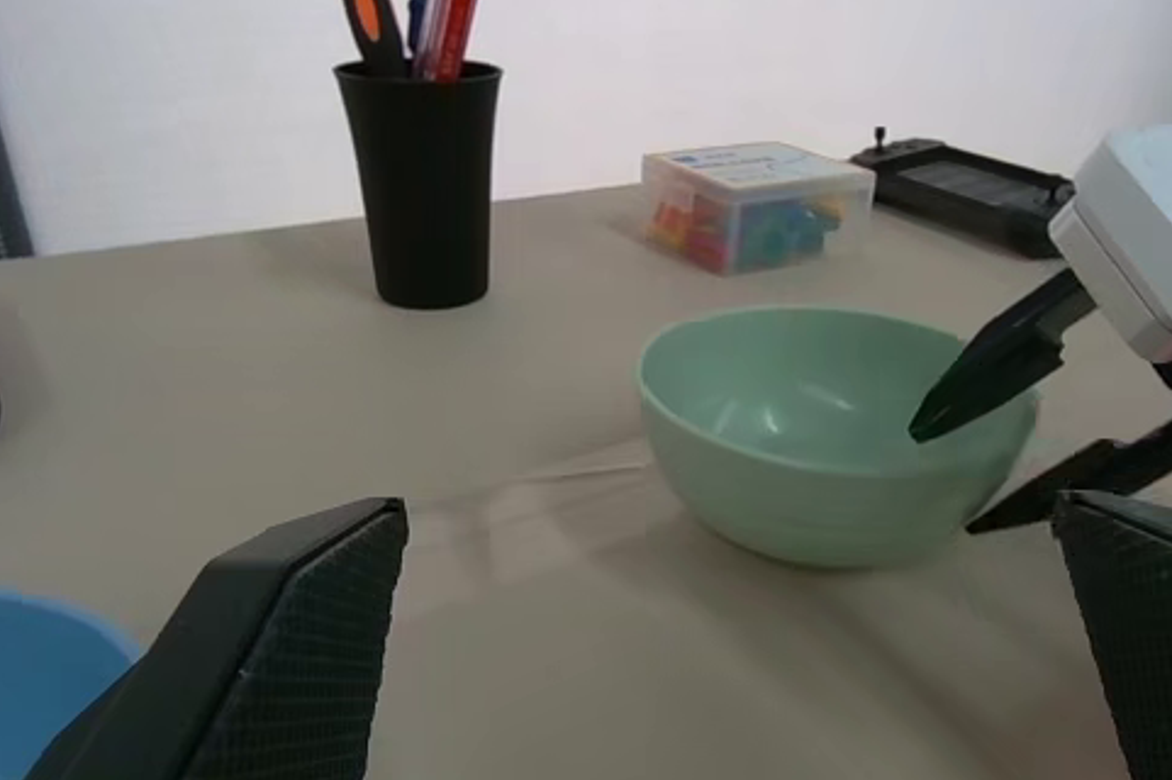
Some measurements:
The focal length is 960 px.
Width-wise, the green bowl comes in at 117 mm.
